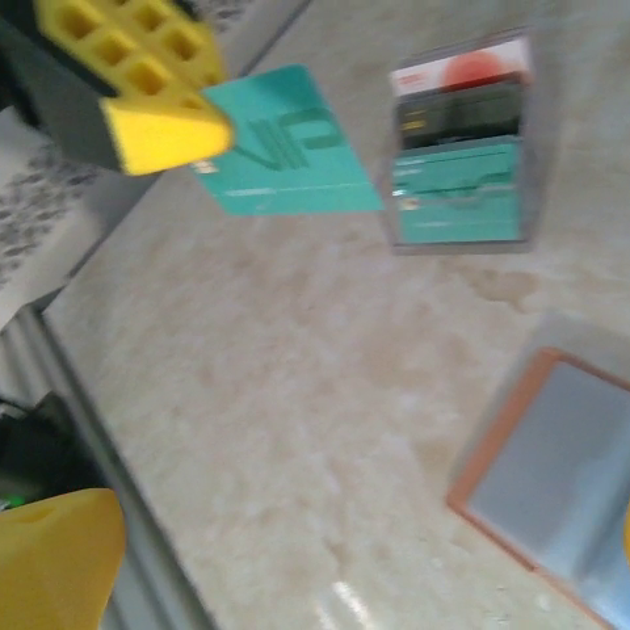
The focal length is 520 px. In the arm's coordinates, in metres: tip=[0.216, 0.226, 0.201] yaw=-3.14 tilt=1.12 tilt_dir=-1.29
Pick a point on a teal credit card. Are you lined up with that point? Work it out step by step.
Teal credit card: at (290, 163)
Spot straight below the gripper: (576, 606)
Offset right in the picture: about -0.033 m
Offset up in the picture: about 0.121 m
Picture right, in the arm's axes = (cos(yaw), sin(yaw)) = (cos(-3.14), sin(-3.14)) = (-1.000, -0.002)
Picture up, in the arm's axes = (-sin(yaw), cos(yaw)) = (0.002, -1.000)
Move = offset right * picture right + offset up * picture up = -0.033 * (-1.000, -0.002) + 0.121 * (0.002, -1.000) = (0.033, -0.121) m
Target = tip + move = (0.216, 0.226) + (0.033, -0.121) = (0.249, 0.105) m
Distance to move = sqrt(0.033^2 + (-0.121)^2) = 0.125 m
Lined up (within 0.02 m)? 0.125 >= 0.02, so no
